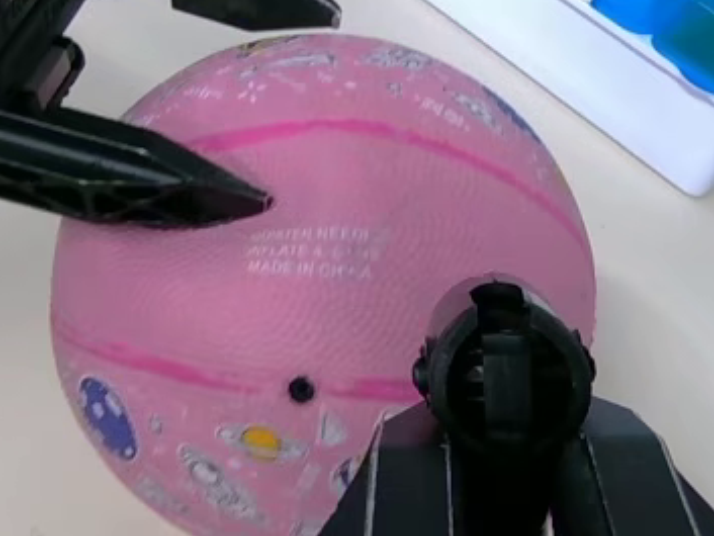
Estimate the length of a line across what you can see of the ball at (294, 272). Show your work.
True size: about 14.6 cm
Opposite edges: (86, 430), (511, 109)
Apparent size = sqrt((511 - 86)^2 + (430 - 109)^2) = 533 px
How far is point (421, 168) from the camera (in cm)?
19.7
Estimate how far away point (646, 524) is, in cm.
6.8
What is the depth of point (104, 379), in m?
0.198
